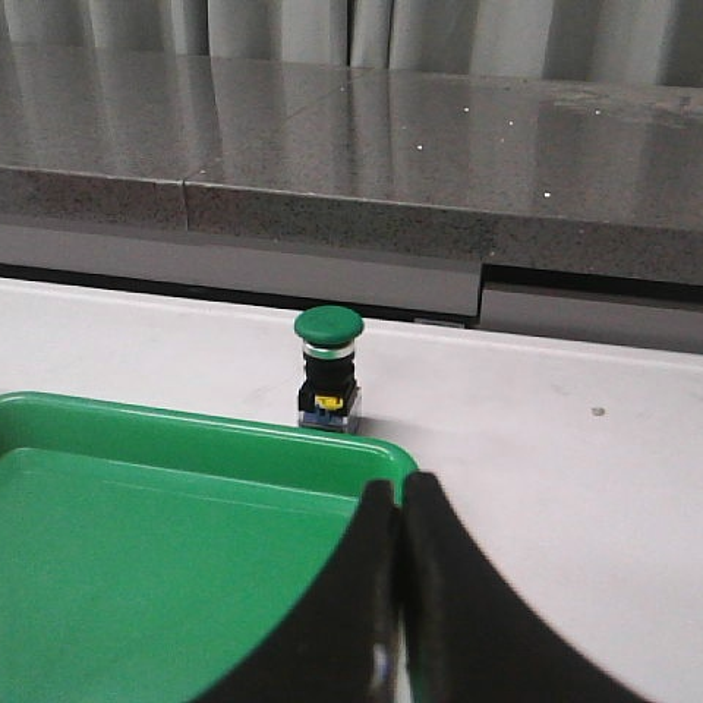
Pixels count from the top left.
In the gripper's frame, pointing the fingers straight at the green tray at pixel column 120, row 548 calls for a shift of 13 centimetres left and 14 centimetres down.
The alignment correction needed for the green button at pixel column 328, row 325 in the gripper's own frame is 4 centimetres left and 6 centimetres down.
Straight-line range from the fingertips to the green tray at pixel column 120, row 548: 27 centimetres.
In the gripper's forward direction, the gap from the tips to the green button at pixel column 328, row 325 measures 27 centimetres.
